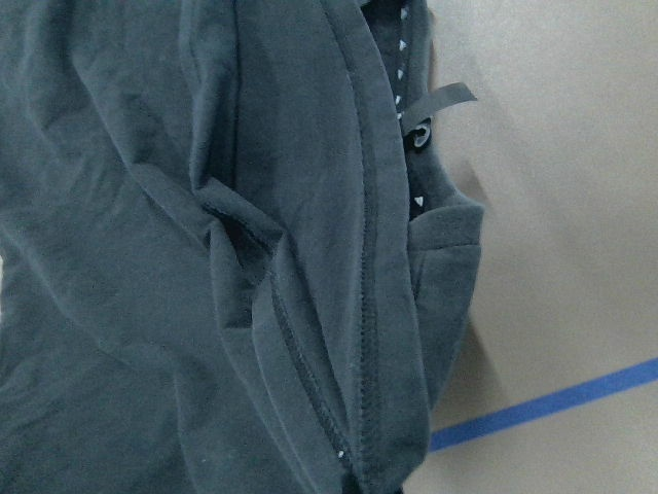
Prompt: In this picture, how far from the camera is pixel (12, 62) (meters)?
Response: Maybe 0.338 m.

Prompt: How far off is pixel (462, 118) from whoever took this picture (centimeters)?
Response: It's roughly 27.5 cm from the lens.

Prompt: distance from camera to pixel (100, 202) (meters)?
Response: About 0.316 m.

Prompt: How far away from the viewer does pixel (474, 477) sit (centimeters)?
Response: 25.3 cm.

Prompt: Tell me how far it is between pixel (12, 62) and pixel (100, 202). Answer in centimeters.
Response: I get 12.8 cm.

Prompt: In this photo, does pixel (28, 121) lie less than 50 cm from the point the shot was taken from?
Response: yes

